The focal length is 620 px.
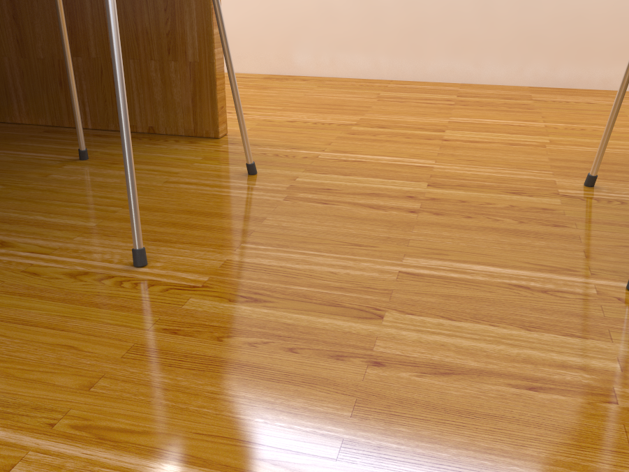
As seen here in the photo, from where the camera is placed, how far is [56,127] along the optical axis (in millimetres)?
1504

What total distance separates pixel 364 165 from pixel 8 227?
2.10ft

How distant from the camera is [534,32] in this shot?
79.3 inches

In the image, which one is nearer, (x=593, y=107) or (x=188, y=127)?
(x=188, y=127)

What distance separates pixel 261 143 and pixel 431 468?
100 cm

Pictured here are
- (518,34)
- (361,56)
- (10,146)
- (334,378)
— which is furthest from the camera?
(361,56)

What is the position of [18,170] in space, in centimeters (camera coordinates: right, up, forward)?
(-56, 13, 118)

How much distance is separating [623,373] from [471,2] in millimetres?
1715

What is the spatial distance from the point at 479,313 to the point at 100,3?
3.64ft

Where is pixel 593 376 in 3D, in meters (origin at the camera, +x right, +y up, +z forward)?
(0.26, -0.13, 0.58)

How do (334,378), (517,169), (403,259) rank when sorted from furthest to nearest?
(517,169) → (403,259) → (334,378)

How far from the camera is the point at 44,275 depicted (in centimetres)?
77

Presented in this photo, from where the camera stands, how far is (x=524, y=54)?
6.71 feet

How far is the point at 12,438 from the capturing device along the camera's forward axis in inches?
19.8

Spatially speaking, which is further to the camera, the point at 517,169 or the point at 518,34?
the point at 518,34

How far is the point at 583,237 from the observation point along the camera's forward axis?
2.91ft

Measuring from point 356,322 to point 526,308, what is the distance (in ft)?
0.65

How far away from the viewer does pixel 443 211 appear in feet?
3.22

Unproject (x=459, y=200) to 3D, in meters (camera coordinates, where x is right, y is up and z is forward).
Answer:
(0.24, 0.06, 1.03)

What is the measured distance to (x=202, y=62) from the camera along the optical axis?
1347mm

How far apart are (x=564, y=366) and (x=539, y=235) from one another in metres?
0.33

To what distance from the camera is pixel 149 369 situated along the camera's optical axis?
59 cm

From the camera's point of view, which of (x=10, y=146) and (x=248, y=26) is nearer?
(x=10, y=146)
